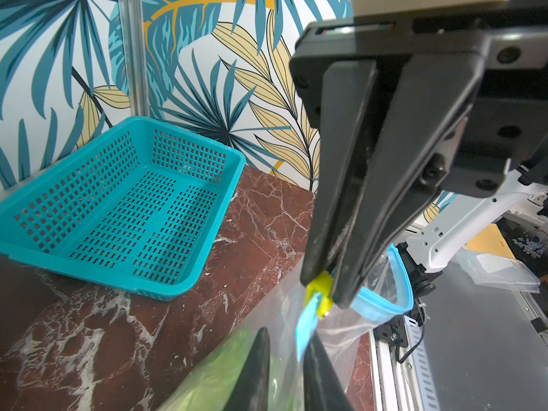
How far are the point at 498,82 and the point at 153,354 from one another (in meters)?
0.43

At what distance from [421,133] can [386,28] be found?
4.5 centimetres

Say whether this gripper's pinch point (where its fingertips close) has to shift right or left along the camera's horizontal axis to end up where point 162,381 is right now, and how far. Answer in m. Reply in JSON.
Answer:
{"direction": "left", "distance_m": 0.156}

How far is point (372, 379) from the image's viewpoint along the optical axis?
1.294 ft

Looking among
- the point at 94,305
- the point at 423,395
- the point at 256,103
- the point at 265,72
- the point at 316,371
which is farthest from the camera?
the point at 256,103

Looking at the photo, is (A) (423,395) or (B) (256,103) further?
(B) (256,103)

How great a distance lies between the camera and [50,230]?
371 mm

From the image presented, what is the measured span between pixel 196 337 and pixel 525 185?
502 mm

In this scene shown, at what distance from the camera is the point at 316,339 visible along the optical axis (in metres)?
0.08

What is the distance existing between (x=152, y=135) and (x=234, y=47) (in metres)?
0.28

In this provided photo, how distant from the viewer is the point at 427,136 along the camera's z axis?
68 mm

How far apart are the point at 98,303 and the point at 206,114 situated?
0.52 m

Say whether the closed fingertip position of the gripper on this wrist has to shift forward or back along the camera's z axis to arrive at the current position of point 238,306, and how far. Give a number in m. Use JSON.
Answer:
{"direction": "forward", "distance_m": 0.321}

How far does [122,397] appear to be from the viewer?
301 millimetres

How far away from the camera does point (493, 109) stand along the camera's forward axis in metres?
0.08

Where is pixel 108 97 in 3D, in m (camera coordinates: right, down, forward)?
(-0.426, -0.262, 0.619)

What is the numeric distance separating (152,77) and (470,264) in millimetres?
1053

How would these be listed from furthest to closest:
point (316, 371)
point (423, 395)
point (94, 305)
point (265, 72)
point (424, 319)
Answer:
1. point (265, 72)
2. point (424, 319)
3. point (423, 395)
4. point (94, 305)
5. point (316, 371)

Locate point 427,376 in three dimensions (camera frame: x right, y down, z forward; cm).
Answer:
(29.2, 30.3, 42.1)

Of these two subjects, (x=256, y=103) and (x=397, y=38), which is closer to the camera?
(x=397, y=38)

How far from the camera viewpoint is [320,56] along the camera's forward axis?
0.306 ft

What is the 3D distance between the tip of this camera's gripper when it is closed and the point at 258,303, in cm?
35.1

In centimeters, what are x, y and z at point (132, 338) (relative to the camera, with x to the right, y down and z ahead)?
(-20.3, 17.9, 34.4)

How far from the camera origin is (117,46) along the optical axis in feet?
1.95

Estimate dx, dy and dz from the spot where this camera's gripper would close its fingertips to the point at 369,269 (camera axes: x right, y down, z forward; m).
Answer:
(0.032, -0.027, -0.007)

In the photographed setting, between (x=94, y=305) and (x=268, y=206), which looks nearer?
(x=94, y=305)

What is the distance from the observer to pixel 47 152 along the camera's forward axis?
51.6cm
